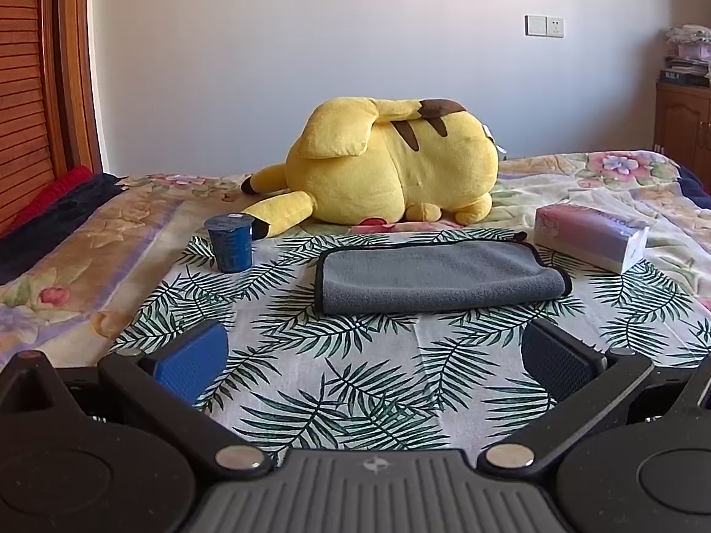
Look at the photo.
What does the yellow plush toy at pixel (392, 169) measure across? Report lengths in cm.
Probably around 21.1 cm.

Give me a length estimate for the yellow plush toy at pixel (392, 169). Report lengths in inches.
I'd say 18.1 in.

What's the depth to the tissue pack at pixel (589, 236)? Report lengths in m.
It's 0.567 m away.

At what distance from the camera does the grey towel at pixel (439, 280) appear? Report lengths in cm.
Maybe 52.4 cm.

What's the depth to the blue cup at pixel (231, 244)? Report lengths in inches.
Somewhere near 22.1 in.

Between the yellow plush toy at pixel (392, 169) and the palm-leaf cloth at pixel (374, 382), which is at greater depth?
The farther one is the yellow plush toy.

